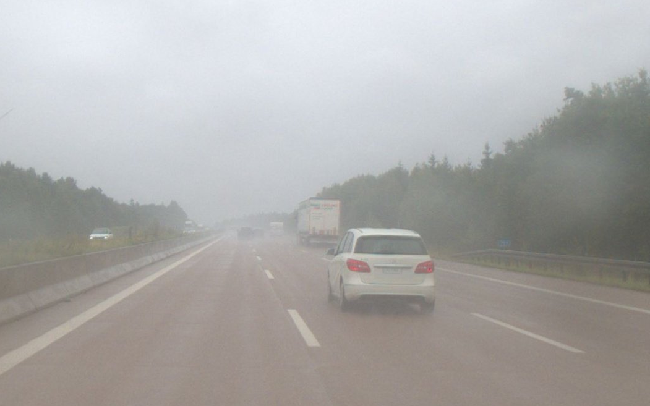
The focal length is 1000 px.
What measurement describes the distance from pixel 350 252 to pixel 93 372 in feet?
24.4

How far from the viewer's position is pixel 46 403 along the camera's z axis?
835cm

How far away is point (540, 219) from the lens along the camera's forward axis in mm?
48849

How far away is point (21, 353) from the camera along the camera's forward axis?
11623mm

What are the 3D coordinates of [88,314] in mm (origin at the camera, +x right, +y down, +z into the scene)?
(-4124, 1860, 17168)

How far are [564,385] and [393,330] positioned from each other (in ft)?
23.7

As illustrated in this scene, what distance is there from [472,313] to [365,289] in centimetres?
186

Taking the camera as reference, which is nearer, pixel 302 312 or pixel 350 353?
pixel 350 353

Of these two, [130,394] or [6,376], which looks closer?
[130,394]

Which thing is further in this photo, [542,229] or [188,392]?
[542,229]

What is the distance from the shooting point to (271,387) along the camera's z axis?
982 centimetres

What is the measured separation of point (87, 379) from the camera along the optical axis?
9940mm

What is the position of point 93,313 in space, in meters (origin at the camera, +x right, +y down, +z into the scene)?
(-4.10, 1.87, 17.42)

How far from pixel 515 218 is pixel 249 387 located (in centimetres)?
4082

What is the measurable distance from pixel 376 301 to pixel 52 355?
679 centimetres

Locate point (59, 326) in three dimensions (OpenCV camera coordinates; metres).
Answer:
(-4.10, 1.82, 15.12)

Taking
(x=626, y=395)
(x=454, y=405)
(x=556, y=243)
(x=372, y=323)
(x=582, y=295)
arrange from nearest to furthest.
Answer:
(x=454, y=405)
(x=626, y=395)
(x=372, y=323)
(x=582, y=295)
(x=556, y=243)

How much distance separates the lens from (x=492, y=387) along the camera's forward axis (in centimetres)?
989

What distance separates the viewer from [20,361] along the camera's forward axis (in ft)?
36.2

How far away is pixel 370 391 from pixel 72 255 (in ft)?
47.9

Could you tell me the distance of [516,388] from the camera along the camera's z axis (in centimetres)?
991

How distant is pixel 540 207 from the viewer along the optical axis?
48.8m

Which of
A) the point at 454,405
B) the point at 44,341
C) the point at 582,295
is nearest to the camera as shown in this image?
the point at 454,405
